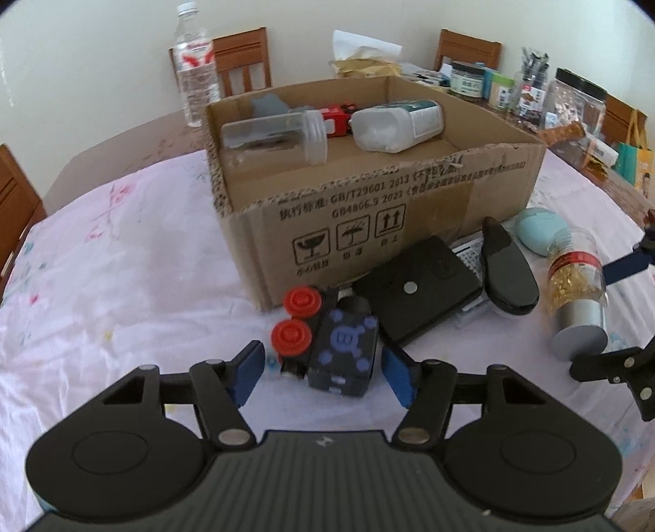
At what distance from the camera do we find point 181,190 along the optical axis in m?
0.28

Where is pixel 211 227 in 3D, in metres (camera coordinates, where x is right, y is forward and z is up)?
(-0.094, 0.239, 0.040)

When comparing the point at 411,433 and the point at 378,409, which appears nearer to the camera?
the point at 411,433

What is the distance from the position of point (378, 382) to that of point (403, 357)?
39 millimetres

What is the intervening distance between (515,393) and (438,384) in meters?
0.03

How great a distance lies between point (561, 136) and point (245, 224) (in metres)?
0.49

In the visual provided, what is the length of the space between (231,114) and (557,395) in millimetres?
388

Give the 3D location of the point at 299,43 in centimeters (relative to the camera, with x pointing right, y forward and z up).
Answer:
(-10.7, 102.0, 98.4)

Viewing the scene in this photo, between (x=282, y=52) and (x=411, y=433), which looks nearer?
(x=411, y=433)

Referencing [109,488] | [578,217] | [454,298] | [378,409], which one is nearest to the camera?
[109,488]

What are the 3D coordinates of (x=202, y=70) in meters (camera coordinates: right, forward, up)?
(-0.187, 0.362, 0.314)

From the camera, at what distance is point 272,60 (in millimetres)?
1033

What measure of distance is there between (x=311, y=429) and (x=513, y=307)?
129 mm

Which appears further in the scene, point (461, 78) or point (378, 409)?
point (461, 78)

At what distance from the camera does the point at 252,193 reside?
237mm

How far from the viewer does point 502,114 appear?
458 mm

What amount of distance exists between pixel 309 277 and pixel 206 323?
7.0cm

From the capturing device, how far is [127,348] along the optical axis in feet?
0.53

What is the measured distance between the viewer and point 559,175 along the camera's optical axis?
11.81 inches

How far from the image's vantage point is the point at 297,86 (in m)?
0.31

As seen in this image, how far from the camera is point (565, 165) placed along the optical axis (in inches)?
12.66

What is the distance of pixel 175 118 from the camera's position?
488 millimetres

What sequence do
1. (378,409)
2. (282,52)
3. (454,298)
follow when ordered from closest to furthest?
(378,409), (454,298), (282,52)
